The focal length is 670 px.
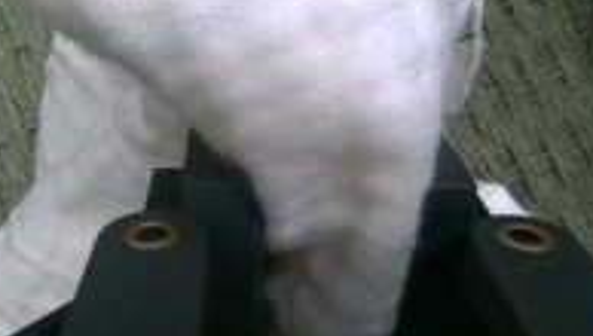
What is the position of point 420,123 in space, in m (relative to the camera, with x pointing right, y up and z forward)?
(0.014, 0.005, 0.077)

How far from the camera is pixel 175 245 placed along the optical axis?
76 mm

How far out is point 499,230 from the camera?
3.20 inches

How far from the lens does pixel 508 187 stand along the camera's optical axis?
0.21 meters

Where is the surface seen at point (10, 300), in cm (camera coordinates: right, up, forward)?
(-5.9, -2.8, 13.4)

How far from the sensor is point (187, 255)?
74mm

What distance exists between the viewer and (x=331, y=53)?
2.85 inches

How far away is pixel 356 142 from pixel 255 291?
24mm

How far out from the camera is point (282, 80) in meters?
0.07

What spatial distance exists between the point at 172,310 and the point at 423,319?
0.122 feet

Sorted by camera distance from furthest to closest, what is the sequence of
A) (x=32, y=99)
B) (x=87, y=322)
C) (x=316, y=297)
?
(x=32, y=99) → (x=316, y=297) → (x=87, y=322)

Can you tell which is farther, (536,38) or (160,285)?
(536,38)

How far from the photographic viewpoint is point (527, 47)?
0.693 feet

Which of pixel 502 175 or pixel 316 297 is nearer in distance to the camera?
pixel 316 297

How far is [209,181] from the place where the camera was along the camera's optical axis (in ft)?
0.27

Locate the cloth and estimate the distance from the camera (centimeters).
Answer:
[282, 62], 7.2 centimeters

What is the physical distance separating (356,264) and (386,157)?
0.047 ft

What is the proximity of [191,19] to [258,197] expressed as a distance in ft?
0.08
